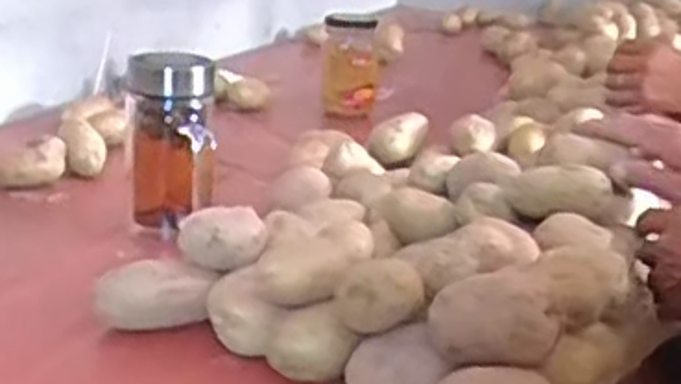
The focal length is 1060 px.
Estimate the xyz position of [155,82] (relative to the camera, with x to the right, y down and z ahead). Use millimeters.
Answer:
(-157, -93, 896)

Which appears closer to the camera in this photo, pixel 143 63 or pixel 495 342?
pixel 495 342

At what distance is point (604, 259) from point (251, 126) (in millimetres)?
666

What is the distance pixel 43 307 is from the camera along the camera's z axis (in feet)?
2.693

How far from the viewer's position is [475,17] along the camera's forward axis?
2036 millimetres

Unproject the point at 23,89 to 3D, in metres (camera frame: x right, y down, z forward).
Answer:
(-0.391, -0.126, 1.303)

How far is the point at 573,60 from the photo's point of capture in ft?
4.812

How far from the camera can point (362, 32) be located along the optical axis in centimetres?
134.8

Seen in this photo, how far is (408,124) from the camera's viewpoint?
3.499 feet

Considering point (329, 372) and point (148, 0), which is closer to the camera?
point (329, 372)

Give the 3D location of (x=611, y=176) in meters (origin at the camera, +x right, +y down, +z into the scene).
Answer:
(0.211, -0.012, 0.817)

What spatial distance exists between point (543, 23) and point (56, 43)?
3.356 feet

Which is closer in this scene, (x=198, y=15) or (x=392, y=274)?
(x=392, y=274)

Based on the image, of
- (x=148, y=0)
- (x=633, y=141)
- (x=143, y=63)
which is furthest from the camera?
(x=148, y=0)

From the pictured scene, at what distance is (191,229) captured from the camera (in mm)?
763

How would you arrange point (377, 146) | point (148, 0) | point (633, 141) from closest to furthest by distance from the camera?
1. point (633, 141)
2. point (377, 146)
3. point (148, 0)

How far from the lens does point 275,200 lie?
0.938 meters

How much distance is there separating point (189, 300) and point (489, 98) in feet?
3.275

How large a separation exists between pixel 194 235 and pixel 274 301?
0.276ft

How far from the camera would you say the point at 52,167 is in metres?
1.044

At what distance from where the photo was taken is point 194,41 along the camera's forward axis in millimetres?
1577

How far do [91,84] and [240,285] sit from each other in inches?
28.80

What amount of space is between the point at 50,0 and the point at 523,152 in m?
0.636
